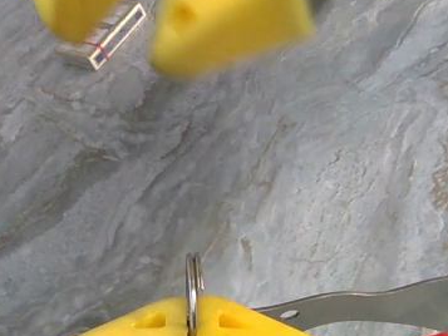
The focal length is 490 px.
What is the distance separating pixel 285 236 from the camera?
0.316 metres

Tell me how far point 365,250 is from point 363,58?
0.534 feet

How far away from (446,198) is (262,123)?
13.7 centimetres

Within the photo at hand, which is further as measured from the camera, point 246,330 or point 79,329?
point 79,329

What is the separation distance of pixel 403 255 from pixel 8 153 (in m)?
0.353

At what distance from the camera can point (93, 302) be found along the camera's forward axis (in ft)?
1.077

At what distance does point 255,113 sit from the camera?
0.387m

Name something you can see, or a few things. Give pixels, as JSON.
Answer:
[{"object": "thin metal keyring", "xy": [195, 277]}]

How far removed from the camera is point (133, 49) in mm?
491

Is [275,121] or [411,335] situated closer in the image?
[411,335]

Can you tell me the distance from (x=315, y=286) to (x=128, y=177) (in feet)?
0.561

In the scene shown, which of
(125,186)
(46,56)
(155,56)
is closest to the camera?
(155,56)

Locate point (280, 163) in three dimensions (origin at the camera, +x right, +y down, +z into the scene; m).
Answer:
(0.039, -0.003, 0.351)

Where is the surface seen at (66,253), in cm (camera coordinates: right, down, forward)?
(-11.8, 6.4, 36.0)

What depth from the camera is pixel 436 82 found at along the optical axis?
1.156 ft

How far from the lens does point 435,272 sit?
0.277 meters

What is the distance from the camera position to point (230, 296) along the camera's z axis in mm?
303

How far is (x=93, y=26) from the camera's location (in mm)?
132
